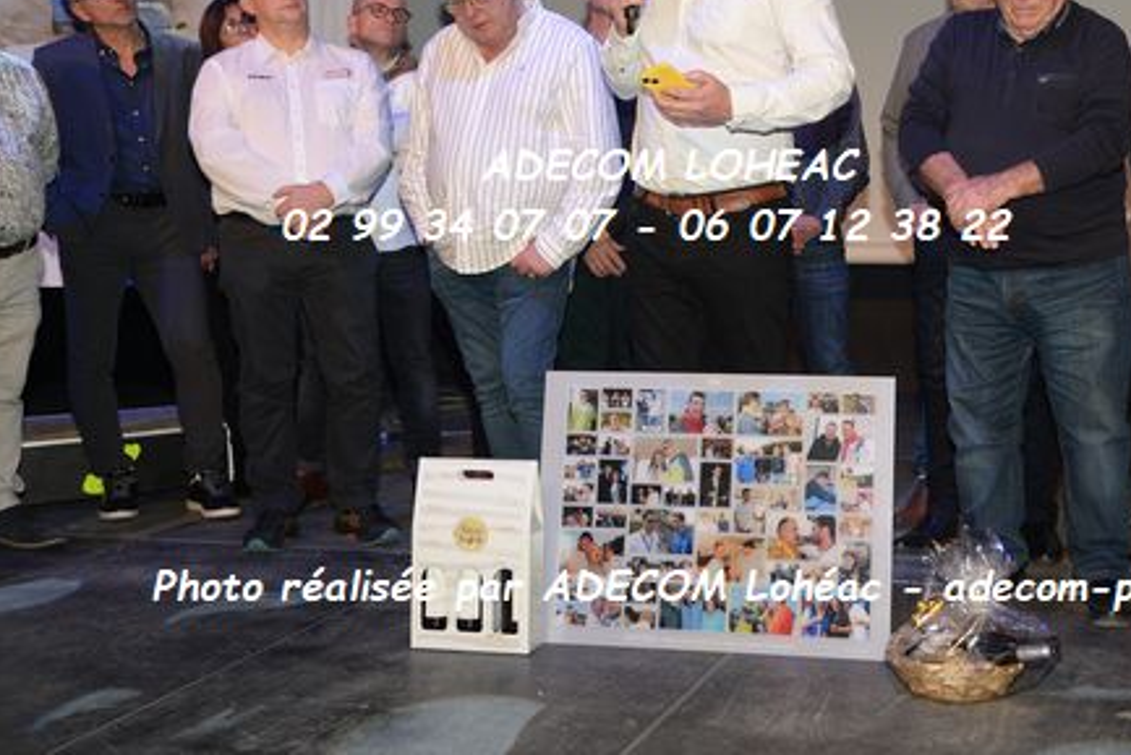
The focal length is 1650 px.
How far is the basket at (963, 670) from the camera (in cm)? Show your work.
Edges: (887, 647), (1015, 689)
Physical size: about 27.1 cm
Size in pixels = sqrt((1015 - 887)^2 + (689 - 647)^2) = 135 px
Depth = focal length * physical size / size in pixels = 1650 * 27.1 / 135 = 331.2 cm
